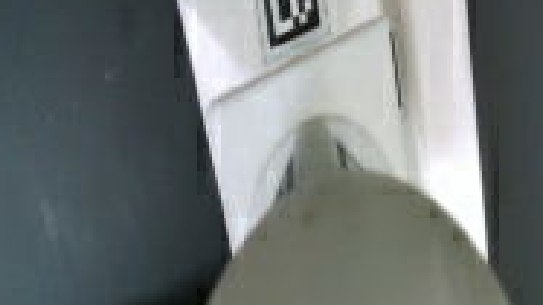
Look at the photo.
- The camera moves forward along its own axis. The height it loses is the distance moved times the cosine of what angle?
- ~23 deg.
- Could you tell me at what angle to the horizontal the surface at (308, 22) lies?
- ~35 deg.
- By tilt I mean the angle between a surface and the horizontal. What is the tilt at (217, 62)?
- ~30 deg.
